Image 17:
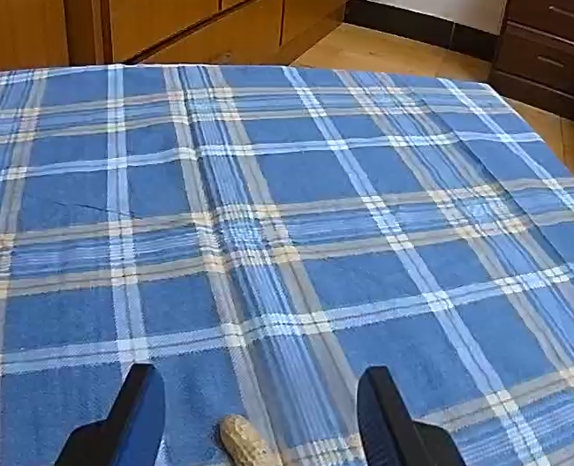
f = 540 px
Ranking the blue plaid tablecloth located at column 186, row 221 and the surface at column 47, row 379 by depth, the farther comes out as the blue plaid tablecloth located at column 186, row 221.
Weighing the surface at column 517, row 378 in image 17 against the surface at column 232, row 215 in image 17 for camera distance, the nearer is the surface at column 517, row 378 in image 17.
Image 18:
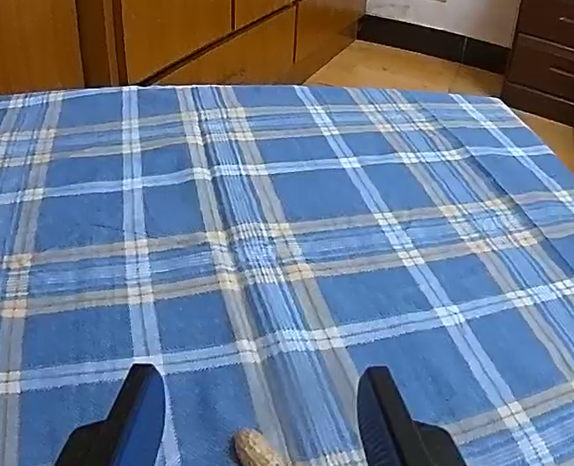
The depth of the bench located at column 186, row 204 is 33.0 cm.
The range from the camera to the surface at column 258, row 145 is 39.4 cm.
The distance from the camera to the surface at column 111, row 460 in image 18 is 7.9 cm.
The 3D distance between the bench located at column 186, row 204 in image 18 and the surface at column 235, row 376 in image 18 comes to 13.3 cm.
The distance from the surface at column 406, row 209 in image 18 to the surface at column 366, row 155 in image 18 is 6.8 cm.
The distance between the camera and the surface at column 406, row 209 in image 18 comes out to 34.3 cm.
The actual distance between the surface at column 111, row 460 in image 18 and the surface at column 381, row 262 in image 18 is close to 23.7 cm.
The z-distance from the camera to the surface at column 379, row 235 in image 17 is 30.7 cm.
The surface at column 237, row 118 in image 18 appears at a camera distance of 42.5 cm.
